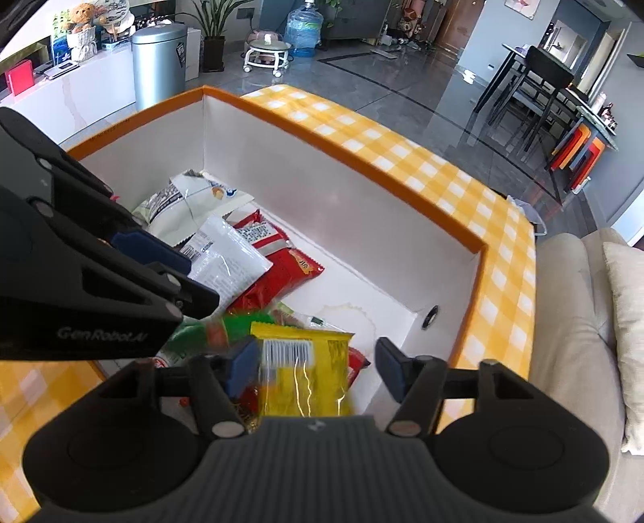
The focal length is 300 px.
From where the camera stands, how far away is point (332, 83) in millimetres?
1641

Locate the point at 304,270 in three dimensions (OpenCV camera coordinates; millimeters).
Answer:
(-11, 0, 265)

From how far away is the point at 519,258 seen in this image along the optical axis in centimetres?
38.3

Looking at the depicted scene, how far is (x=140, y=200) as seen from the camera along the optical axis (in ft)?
0.859

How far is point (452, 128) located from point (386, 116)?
0.542 meters

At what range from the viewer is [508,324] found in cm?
30.6

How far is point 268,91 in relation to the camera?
49.5 centimetres

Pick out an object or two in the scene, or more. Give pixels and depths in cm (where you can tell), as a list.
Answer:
- water jug (304, 28)
- small wheeled stool (265, 54): 146.3 cm
- box (356, 191): 23.2 cm
- metal bin (159, 64): 89.3 cm
- blurred yellow packet (302, 374)

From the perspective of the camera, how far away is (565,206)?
5.346 feet

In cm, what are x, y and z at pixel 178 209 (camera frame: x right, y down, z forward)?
(-10.9, -4.8, 21.7)

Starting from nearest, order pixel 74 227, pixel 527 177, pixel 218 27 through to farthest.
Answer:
pixel 74 227 → pixel 218 27 → pixel 527 177

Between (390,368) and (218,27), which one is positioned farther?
(218,27)

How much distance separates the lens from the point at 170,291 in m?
0.098

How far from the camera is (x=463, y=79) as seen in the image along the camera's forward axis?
2.850 metres

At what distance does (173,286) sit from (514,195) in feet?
5.991

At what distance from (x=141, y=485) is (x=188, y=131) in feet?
1.005

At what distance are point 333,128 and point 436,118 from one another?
5.487 feet

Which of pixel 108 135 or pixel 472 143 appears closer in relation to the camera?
pixel 108 135
